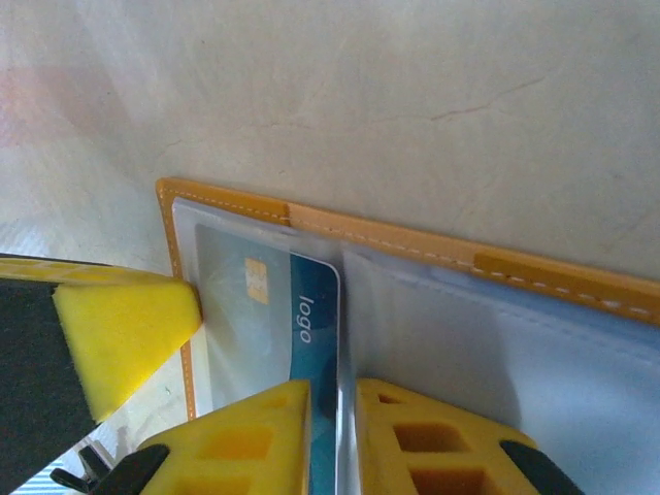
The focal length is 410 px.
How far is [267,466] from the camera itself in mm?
58

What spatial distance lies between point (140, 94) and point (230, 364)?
88 millimetres

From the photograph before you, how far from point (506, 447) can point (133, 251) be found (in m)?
0.151

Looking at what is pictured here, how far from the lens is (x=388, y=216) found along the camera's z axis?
7.7cm

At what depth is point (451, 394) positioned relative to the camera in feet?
0.258

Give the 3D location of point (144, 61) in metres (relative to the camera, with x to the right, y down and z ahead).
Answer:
(-0.051, -0.053, 0.114)

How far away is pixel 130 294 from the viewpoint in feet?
0.344

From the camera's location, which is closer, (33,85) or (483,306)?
(483,306)

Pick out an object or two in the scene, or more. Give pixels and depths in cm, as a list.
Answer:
- pocketed blue credit card (270, 310): 10.5 cm

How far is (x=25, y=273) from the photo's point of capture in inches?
4.09

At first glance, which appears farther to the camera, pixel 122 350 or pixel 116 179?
pixel 116 179

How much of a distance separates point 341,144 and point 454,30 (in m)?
0.028

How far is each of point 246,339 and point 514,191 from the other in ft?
0.275

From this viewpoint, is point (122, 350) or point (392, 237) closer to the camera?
point (392, 237)

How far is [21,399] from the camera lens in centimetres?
9.0

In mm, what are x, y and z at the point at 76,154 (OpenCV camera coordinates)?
(-105, -40, 170)

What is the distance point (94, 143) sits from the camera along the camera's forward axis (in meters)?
0.156

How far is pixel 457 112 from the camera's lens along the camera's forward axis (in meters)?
0.062
